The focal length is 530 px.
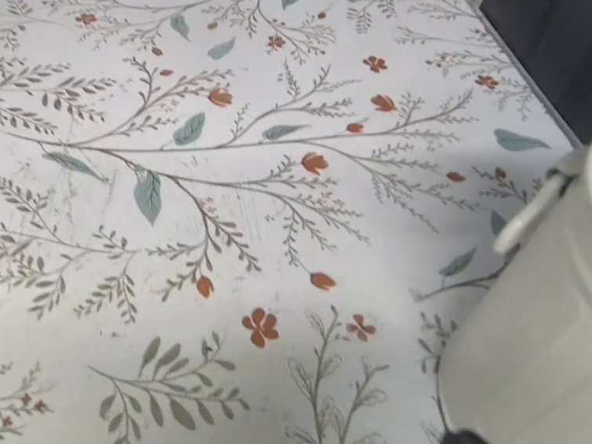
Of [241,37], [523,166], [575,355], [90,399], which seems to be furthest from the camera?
[241,37]

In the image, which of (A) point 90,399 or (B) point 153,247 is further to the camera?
(B) point 153,247

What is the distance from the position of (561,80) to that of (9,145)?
0.408 m

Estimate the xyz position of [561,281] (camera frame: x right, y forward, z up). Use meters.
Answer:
(0.073, 0.176, -0.014)

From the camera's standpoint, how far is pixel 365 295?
27.0 centimetres

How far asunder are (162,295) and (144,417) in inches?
2.05

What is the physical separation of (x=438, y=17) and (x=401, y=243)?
8.63 inches

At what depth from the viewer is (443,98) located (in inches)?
14.64

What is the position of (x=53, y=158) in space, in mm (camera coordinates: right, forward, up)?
(-139, 278, 34)

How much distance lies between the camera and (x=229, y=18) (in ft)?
1.270

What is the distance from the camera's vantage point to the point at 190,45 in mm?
360

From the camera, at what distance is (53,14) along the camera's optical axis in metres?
0.355

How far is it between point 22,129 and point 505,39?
1.389ft

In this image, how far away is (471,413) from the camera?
0.740ft

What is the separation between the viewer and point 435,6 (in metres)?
0.441

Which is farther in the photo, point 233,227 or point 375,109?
point 375,109

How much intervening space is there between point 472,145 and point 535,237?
16.0 cm

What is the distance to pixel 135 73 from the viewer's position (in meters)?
0.332

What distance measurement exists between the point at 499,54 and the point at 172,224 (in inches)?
10.90

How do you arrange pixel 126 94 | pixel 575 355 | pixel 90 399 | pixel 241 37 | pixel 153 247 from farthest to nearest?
pixel 241 37 > pixel 126 94 > pixel 153 247 > pixel 90 399 > pixel 575 355

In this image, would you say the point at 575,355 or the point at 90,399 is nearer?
the point at 575,355

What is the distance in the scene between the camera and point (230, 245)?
27.0 cm

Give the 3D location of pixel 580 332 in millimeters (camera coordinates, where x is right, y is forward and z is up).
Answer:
(75, 172, -27)
